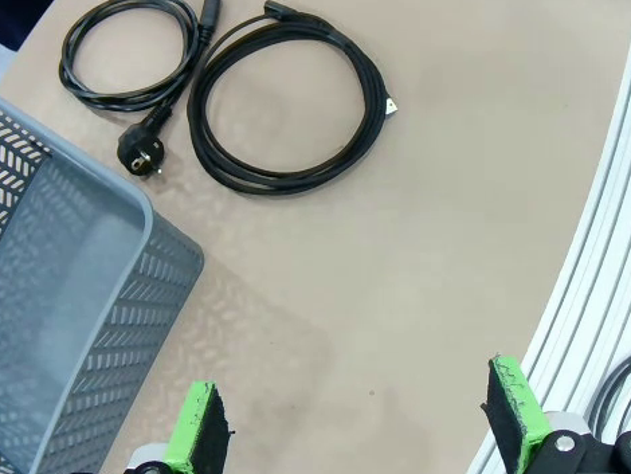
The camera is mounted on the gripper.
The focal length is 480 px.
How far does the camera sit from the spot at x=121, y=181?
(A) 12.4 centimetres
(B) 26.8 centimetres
B
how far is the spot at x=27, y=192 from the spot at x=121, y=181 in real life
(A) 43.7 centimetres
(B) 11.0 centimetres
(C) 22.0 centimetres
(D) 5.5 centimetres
C
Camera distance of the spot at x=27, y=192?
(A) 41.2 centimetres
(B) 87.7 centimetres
A
